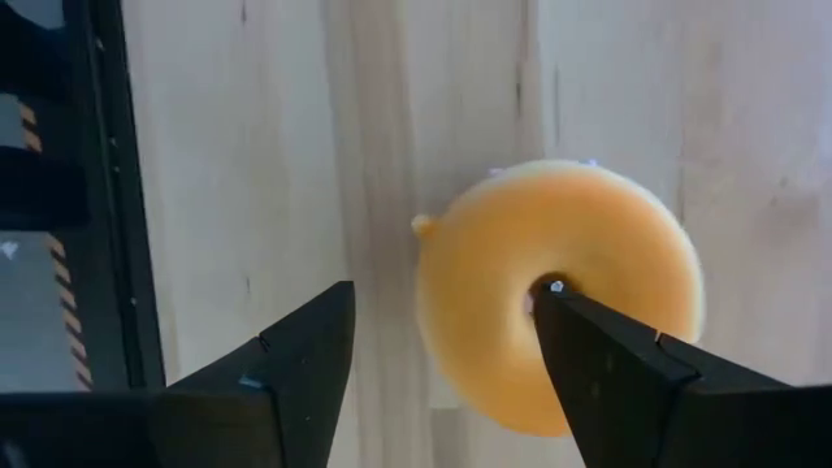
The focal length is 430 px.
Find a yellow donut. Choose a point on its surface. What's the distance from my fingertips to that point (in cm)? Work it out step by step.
Where the fingertips would meet: at (454, 303), depth ≈ 10.9 cm
Yellow donut: at (559, 219), depth ≈ 11.2 cm
Forward = object depth − fingertip depth = 11.2 − 10.9 = 0.3 cm
Right of the fingertips ≈ 2.8 cm
Down from the fingertips ≈ -2.2 cm
Total distance = √(forward² + right² + down²) = √(0.3² + 2.8² + (-2.2)²) = 3.6 cm
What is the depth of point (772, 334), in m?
0.14
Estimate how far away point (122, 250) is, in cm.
14.8
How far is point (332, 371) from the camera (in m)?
0.08
